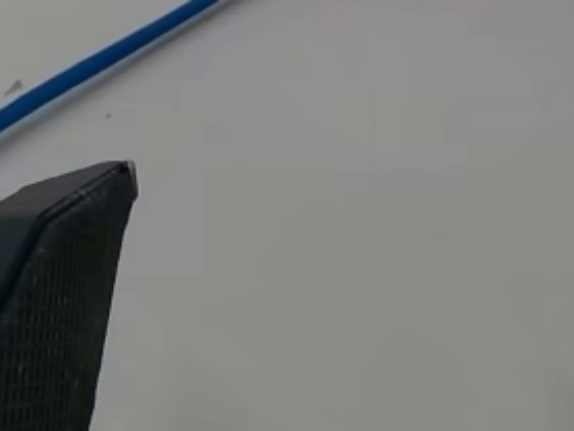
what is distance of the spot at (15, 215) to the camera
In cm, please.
The depth is 8.0 centimetres.

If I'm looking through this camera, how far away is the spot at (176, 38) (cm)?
It's 23.4 centimetres away.

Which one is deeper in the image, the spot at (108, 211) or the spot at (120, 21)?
It's the spot at (120, 21).

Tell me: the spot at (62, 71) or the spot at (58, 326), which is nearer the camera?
The spot at (58, 326), it seems.

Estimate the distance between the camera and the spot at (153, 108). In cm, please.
Maybe 21.6 centimetres.

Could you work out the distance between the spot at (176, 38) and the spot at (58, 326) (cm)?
Close to 16.8 centimetres.

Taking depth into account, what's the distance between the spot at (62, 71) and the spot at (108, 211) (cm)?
approx 13.9 centimetres

